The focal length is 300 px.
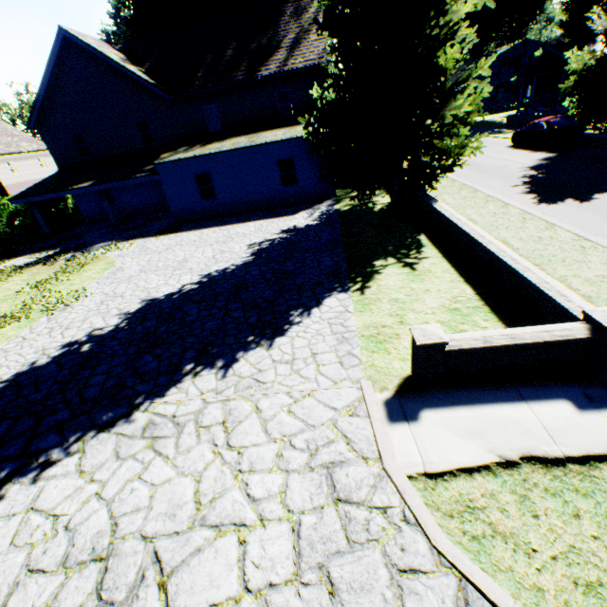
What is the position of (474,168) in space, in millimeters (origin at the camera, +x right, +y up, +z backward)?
(10444, 8245, -18516)

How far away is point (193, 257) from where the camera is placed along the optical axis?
12.7 metres

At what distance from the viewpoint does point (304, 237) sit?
41.1 feet

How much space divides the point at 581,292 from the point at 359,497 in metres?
6.25

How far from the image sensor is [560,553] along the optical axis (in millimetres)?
2908

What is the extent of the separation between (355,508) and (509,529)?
5.19 feet

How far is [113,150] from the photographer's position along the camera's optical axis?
21.9m

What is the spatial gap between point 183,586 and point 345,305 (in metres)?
5.70

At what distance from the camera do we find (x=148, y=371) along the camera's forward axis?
6562mm

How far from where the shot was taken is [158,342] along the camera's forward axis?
7.47 metres

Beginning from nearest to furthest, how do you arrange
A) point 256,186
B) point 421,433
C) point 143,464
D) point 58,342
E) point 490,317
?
1. point 421,433
2. point 143,464
3. point 490,317
4. point 58,342
5. point 256,186

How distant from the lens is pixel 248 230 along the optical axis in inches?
582

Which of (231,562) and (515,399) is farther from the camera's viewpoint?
(515,399)

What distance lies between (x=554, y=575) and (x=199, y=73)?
1040 inches

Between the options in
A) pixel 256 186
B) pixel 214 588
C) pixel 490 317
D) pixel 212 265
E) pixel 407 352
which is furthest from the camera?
pixel 256 186

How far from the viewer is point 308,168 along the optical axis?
17.2 metres

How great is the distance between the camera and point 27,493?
14.5ft

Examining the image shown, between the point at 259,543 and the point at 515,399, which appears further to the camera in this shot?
the point at 515,399

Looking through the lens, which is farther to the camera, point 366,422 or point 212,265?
point 212,265

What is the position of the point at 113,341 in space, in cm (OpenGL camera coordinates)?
(-493, -100, -787)

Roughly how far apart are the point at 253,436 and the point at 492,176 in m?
17.9

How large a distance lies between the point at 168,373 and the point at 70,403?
1.92 meters

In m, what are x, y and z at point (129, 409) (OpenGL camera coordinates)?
(-3.24, -1.97, -5.66)
